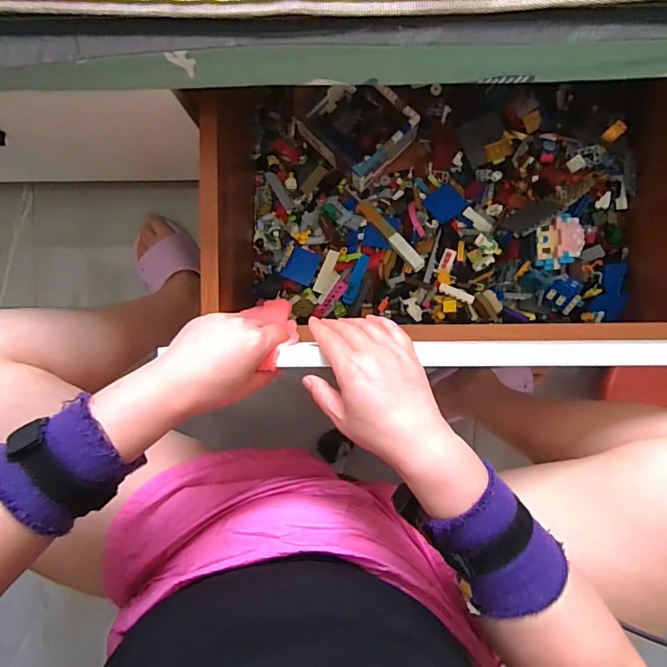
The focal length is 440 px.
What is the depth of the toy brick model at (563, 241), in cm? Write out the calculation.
Edges: (559, 215), (558, 269)
Actual size ≈ 6.8 cm
Apparent size = √((559 - 558)² + (269 - 215)²) = 54 px
Depth = focal length × actual size / apparent size = 440 × 6.8 / 54 = 55.4 cm
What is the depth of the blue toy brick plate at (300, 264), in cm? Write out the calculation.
Edges: (309, 250), (293, 282)
Actual size ≈ 5.0 cm
Apparent size = √((309 - 293)² + (282 - 250)²) = 36 px
Depth = focal length × actual size / apparent size = 440 × 5.0 / 36 = 61.1 cm
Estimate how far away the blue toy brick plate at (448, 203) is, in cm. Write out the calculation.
Edges: (432, 190), (458, 217)
Actual size ≈ 5.4 cm
Apparent size = √((458 - 432)² + (217 - 190)²) = 37 px
Depth = focal length × actual size / apparent size = 440 × 5.4 / 37 = 64.2 cm
